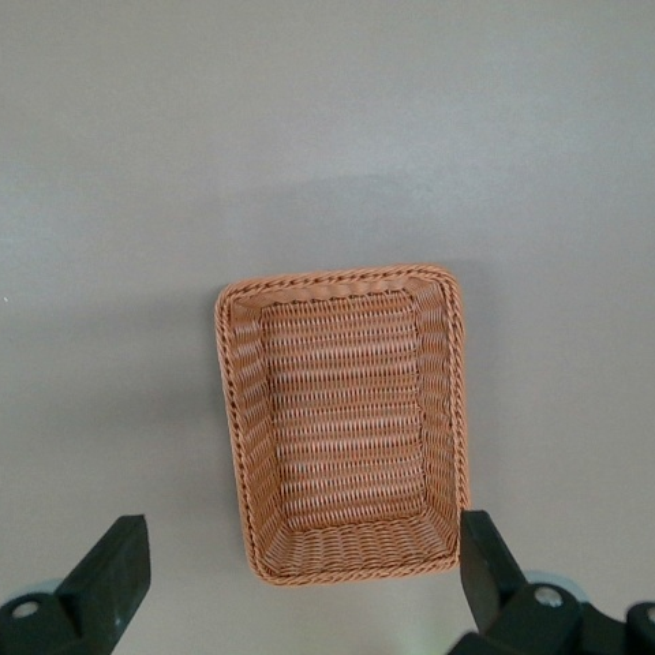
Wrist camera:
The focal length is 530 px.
**Which way is the basket at x=341, y=360, left or right of the gripper jaws?**
right

**Going 22 cm along the direction the fingers point: short of the basket at x=341, y=360 still?**
yes

